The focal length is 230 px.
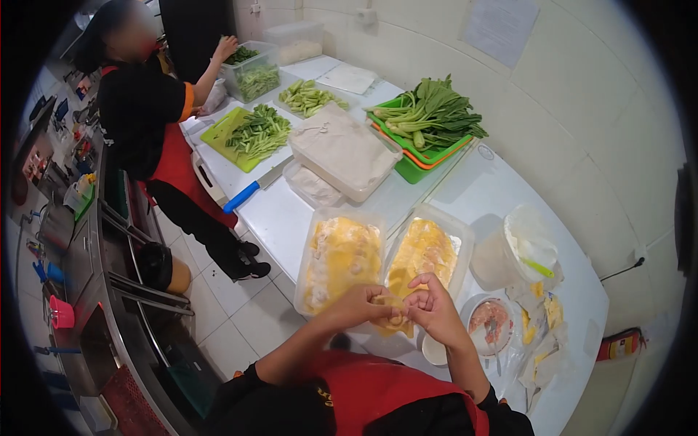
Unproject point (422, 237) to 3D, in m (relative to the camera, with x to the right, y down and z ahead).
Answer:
(0.173, 0.042, 0.531)

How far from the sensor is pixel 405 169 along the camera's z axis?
621mm

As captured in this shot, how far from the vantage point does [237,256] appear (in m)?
1.262

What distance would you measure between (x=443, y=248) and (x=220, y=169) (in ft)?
2.231

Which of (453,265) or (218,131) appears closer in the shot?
(453,265)

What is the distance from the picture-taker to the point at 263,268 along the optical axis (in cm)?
137.3

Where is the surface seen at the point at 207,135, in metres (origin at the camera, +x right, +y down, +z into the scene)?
(-0.535, -0.316, 0.669)

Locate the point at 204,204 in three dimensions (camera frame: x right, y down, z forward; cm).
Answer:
(-51.1, -5.4, 66.0)

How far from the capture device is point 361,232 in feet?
1.576

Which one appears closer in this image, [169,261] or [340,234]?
[340,234]

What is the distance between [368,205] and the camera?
0.575 m

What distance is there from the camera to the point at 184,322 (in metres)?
1.150

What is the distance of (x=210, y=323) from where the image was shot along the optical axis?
1.156 m

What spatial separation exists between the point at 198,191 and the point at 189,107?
281 millimetres

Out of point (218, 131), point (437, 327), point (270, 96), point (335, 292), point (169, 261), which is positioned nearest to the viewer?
point (437, 327)

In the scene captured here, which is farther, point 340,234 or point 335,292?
point 340,234

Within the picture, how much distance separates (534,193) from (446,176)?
1.417 feet

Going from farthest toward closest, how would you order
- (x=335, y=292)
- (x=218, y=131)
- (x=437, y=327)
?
(x=218, y=131), (x=335, y=292), (x=437, y=327)

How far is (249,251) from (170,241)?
81.8cm

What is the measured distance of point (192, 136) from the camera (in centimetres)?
67.1

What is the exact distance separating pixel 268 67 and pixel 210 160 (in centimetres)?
47.1

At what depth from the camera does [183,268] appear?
3.961ft

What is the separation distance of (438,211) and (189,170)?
0.766 m
